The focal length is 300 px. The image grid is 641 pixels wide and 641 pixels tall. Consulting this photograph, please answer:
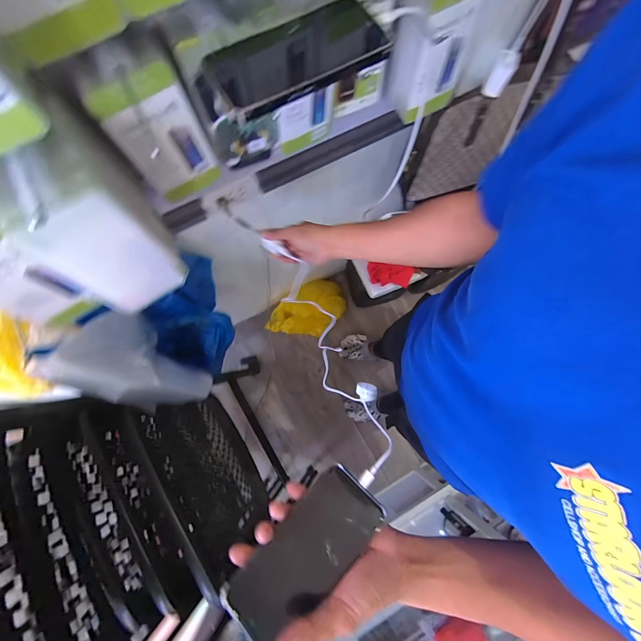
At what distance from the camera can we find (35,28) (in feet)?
0.751

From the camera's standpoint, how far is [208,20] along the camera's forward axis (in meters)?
0.295

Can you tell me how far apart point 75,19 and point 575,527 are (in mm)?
481

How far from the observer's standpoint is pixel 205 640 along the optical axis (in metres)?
0.521

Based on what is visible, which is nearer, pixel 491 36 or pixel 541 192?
pixel 541 192

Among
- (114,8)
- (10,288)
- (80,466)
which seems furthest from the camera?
(80,466)

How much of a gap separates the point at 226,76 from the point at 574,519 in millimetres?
472

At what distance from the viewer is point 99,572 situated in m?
0.505

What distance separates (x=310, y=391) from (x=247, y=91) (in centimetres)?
105.8

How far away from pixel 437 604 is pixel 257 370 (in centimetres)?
111.6

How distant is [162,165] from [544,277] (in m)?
0.422

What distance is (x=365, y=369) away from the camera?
1.356 m

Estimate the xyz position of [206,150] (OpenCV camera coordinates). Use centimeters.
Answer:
(-15.0, -22.5, 40.1)

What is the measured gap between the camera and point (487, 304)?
0.216 m

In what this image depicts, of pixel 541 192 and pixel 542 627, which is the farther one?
pixel 542 627

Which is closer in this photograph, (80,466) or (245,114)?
(245,114)

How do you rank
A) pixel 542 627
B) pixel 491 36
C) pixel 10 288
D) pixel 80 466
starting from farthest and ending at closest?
1. pixel 80 466
2. pixel 491 36
3. pixel 10 288
4. pixel 542 627

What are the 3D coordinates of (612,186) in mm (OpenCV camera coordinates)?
(141, -64, 147)

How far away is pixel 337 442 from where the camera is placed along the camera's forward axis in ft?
4.122

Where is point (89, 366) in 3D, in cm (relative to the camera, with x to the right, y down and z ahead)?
(-37.0, 7.4, 48.8)

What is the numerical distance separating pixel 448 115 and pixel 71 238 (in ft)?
2.136

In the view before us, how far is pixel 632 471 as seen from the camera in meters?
0.140

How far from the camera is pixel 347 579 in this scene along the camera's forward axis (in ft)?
0.942
